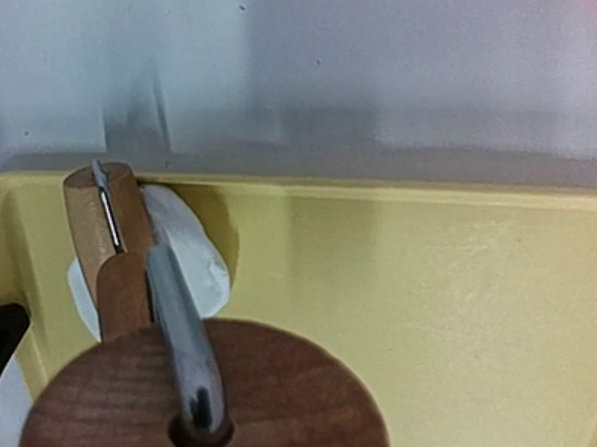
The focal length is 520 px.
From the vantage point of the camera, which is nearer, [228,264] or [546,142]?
[546,142]

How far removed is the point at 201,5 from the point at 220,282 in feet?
0.34

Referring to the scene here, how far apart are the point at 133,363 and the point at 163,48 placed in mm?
141

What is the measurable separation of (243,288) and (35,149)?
0.12 metres

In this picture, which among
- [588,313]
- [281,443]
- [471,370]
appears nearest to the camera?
[281,443]

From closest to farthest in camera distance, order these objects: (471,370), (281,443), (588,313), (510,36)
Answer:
(281,443) < (510,36) < (588,313) < (471,370)

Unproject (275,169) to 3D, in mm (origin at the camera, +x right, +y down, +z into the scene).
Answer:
(-9, -20, 187)

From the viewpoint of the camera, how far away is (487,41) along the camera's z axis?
15.0 cm

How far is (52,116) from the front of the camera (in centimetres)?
21.0

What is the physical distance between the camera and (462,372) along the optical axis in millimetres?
191

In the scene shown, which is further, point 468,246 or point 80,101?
point 80,101

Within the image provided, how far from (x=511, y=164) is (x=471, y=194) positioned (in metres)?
0.02

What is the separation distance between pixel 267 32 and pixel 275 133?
0.04 metres

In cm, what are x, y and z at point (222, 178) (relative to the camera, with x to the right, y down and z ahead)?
(-2.8, -1.6, 18.4)

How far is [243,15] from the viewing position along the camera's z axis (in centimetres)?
17.0

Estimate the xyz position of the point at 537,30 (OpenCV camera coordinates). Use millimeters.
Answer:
(79, -60, 144)

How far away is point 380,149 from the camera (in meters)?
0.17

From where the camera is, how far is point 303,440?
7.2 centimetres

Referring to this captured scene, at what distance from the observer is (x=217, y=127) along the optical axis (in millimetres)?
188

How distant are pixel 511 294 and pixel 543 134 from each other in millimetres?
58

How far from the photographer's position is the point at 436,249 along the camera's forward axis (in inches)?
6.95

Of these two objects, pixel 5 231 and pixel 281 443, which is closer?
pixel 281 443

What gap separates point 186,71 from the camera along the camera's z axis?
183 mm
